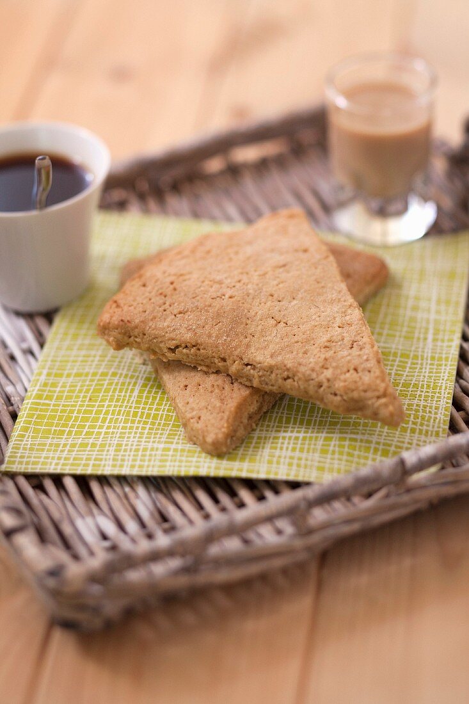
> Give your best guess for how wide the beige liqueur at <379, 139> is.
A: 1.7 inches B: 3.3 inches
A
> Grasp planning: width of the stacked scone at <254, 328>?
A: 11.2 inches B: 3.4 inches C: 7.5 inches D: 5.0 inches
B
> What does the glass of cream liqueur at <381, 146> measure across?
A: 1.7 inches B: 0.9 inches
A
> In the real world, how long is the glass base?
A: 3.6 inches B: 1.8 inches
B
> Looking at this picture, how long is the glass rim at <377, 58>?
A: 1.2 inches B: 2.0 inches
B
